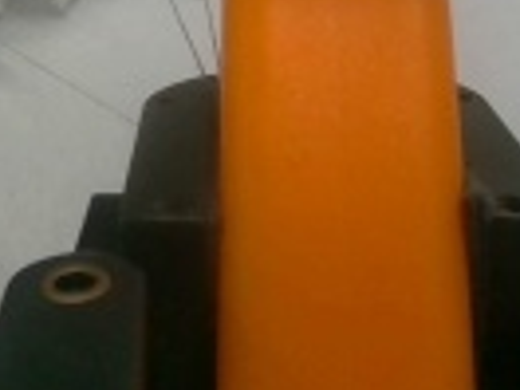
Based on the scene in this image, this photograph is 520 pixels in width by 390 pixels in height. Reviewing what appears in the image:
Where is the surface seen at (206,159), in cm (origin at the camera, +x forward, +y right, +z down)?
(8.8, -0.5, -0.4)

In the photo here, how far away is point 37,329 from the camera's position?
67mm

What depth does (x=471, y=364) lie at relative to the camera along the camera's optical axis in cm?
7.6

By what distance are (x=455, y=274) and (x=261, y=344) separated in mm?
18

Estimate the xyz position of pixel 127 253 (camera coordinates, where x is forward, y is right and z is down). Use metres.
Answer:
(0.078, -0.012, 0.005)

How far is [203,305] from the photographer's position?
0.08 m

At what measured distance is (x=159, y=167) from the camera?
0.09 meters

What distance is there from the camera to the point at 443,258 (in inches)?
3.01

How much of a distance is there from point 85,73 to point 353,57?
18.7 centimetres

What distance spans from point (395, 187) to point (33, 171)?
0.568ft

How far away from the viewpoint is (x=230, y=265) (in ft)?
0.26

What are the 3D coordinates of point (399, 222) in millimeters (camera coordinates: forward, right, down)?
(77, 12, 2)

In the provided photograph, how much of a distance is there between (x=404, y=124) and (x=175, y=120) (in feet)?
0.09

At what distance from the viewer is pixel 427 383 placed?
73mm

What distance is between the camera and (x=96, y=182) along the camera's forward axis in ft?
0.75

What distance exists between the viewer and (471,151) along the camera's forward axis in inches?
3.41
